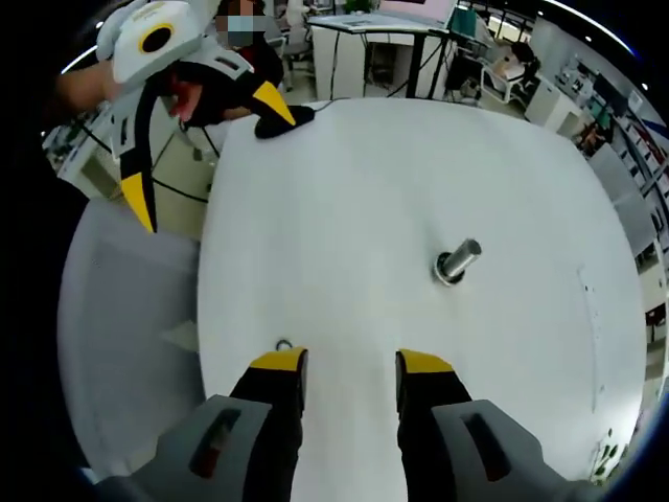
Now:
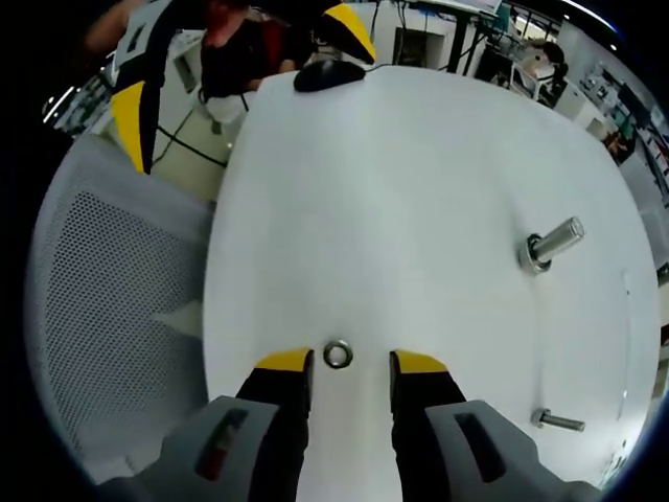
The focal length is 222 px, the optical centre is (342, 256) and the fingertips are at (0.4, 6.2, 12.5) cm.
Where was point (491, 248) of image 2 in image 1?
[404, 268]
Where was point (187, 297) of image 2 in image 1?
[182, 318]
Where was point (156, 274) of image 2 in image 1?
[156, 301]
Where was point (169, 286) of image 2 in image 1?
[167, 309]
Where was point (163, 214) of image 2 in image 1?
[160, 254]
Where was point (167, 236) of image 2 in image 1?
[164, 270]
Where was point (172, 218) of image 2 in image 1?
[167, 256]
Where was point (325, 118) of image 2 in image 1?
[283, 161]
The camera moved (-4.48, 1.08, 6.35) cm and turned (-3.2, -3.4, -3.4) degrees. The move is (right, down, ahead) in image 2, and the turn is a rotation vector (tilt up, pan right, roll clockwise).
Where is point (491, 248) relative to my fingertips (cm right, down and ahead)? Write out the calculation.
In image 1: (404, 268)
Lens distortion: too large to triangulate
Depth ≈ 15.3 cm
Right of the camera ≈ 12.3 cm
Down from the camera ≈ -0.7 cm
Offset = (right, down, depth) - fingertips = (12.3, -0.7, 15.3) - (0.4, 6.2, 12.5) = (11.9, -6.9, 2.8) cm
Between the fingers? no
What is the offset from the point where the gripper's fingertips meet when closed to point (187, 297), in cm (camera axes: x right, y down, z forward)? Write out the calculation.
In image 1: (182, 318)
Lens distortion: too large to triangulate
Depth ≈ 15.4 cm
Right of the camera ≈ -13.2 cm
Down from the camera ≈ 3.5 cm
Offset = (right, down, depth) - fingertips = (-13.2, 3.5, 15.4) - (0.4, 6.2, 12.5) = (-13.6, -2.7, 2.9) cm
Between the fingers? no
